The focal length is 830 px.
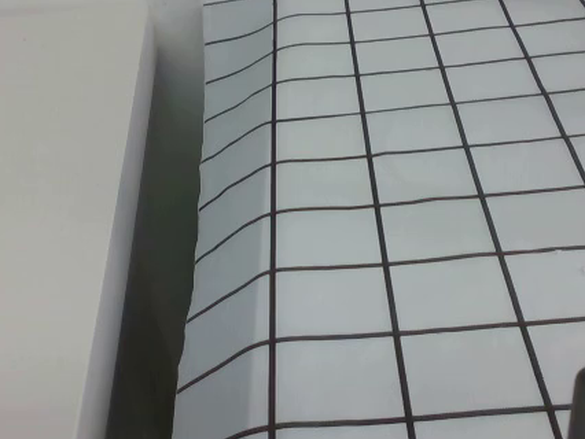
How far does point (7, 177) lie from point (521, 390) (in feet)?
0.91

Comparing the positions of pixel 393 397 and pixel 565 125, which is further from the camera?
pixel 565 125

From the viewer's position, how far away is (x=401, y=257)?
36.1 centimetres

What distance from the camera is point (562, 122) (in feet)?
1.41

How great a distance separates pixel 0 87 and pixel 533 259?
33.1 cm

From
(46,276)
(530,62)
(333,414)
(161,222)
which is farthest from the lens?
(161,222)

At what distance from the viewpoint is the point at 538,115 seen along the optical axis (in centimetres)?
43.5

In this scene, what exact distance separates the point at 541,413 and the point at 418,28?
0.29 m

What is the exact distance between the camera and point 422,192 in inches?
15.49

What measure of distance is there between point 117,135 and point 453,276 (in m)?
0.21

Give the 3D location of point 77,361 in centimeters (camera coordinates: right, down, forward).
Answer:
(-8.5, 5.7, 33.7)

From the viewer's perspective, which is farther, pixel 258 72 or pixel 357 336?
pixel 258 72

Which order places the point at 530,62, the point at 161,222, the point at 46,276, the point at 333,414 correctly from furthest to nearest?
the point at 161,222
the point at 530,62
the point at 46,276
the point at 333,414

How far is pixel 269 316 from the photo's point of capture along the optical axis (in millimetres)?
342

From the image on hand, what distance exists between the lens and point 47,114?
48.1 centimetres

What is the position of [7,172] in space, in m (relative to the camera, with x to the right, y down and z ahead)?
(-0.148, -0.025, 0.440)

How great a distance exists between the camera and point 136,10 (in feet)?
1.89

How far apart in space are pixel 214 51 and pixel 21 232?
19.7 centimetres

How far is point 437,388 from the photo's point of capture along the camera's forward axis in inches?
12.10

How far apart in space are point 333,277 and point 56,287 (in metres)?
0.12

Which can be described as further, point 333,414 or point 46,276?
point 46,276

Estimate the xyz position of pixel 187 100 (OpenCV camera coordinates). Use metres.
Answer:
(-0.079, -0.090, 0.634)

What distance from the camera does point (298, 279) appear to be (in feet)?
1.17
